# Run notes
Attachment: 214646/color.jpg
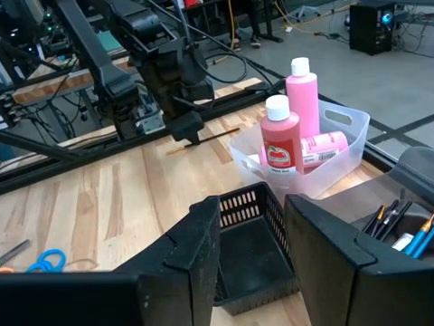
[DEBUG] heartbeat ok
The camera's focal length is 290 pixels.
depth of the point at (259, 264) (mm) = 366
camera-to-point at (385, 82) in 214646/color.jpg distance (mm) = 2664
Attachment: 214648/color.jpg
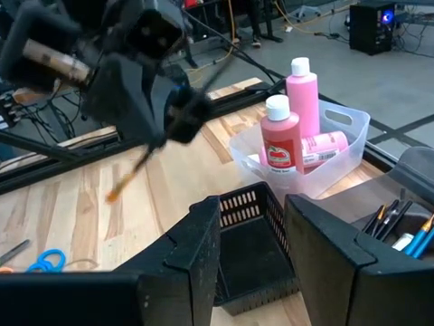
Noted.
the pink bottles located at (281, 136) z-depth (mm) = 357
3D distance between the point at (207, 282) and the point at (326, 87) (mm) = 3067
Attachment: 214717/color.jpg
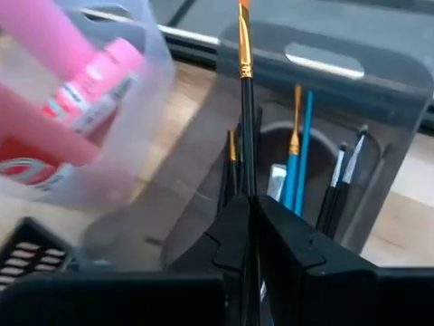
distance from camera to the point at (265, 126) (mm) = 247
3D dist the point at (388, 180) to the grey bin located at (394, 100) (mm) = 58
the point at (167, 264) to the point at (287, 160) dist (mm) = 125
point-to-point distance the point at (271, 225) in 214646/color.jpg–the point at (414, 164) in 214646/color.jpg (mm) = 197
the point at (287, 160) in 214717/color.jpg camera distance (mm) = 221
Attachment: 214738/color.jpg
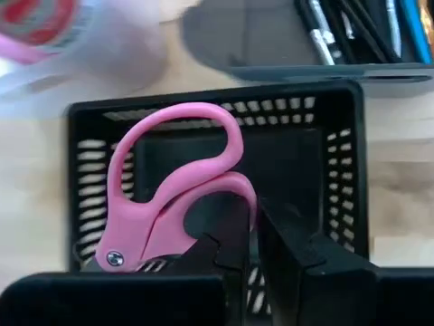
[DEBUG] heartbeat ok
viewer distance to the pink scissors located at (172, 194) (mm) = 104
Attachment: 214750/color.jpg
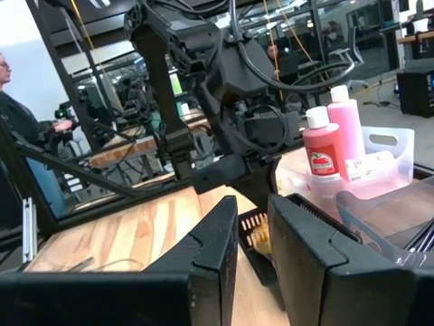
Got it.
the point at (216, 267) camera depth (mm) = 60
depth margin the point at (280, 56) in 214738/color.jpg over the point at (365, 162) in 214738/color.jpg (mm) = 58
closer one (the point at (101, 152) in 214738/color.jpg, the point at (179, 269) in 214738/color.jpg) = point at (179, 269) in 214738/color.jpg
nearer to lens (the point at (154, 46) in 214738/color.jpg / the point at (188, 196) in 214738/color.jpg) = point at (188, 196) in 214738/color.jpg
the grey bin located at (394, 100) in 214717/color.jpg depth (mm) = 198
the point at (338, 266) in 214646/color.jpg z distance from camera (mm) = 65
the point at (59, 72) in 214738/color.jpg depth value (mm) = 159
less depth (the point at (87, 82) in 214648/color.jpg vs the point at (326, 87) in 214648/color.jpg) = point at (87, 82) in 214648/color.jpg
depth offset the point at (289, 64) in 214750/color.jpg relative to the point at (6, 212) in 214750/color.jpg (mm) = 1233
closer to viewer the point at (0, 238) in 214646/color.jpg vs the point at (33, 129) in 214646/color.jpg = point at (0, 238) in 214646/color.jpg
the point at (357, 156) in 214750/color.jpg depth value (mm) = 503
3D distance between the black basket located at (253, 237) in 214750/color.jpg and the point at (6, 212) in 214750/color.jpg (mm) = 3140
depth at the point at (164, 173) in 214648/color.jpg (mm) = 593
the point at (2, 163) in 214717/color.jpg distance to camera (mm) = 178
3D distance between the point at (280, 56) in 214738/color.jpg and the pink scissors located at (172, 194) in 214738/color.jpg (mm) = 127
